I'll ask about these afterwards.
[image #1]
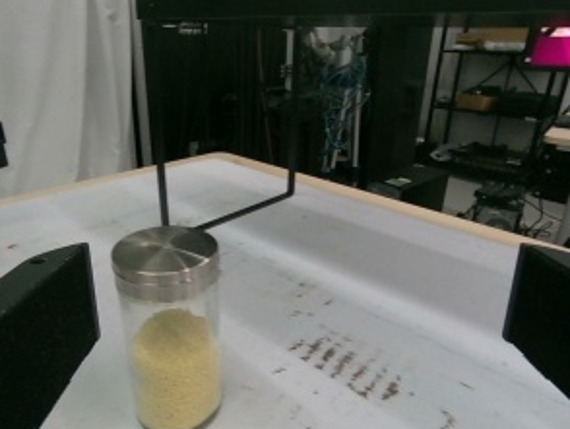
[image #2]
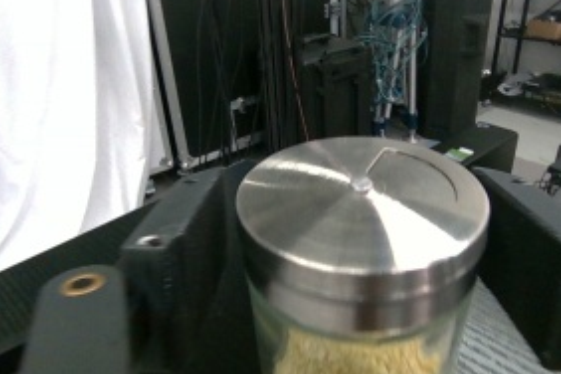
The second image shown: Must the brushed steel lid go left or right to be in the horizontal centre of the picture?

Left

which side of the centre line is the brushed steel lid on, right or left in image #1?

Left

